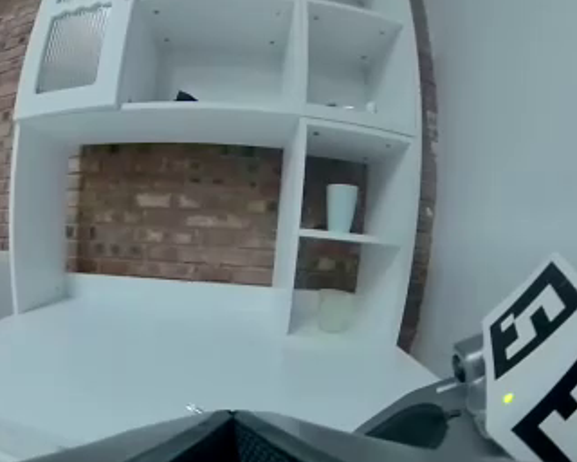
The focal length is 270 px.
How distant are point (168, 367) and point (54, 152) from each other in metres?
0.75

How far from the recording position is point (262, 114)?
61.4cm

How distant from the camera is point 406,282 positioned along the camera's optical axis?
0.66 metres

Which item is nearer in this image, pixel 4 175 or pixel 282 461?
pixel 282 461

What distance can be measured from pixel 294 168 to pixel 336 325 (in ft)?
1.29

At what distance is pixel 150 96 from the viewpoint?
29.14 inches

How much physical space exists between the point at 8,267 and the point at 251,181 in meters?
0.98

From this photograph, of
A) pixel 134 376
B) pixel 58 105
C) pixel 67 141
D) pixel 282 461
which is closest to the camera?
pixel 282 461

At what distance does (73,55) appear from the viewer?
515mm

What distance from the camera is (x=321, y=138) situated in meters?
0.70

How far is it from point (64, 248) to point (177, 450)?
3.127 feet

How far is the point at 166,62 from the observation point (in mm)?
789

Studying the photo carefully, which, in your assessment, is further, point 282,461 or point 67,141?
point 67,141

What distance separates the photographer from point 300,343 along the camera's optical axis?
0.58m

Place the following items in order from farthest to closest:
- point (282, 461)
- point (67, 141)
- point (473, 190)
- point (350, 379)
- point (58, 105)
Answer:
point (473, 190) > point (67, 141) > point (58, 105) > point (350, 379) > point (282, 461)

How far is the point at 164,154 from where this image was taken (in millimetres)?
860

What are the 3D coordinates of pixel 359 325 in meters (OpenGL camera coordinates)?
(0.211, -0.266, -0.753)

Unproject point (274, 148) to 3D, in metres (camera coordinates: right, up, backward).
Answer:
(-0.041, 0.278, -0.927)

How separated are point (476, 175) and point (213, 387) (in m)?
0.99

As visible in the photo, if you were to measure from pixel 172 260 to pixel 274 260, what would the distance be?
1.152 feet

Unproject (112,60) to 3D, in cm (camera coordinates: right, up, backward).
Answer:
(-38.5, 42.1, -52.4)

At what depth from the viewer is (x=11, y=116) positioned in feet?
2.46

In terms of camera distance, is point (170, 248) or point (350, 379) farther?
point (170, 248)
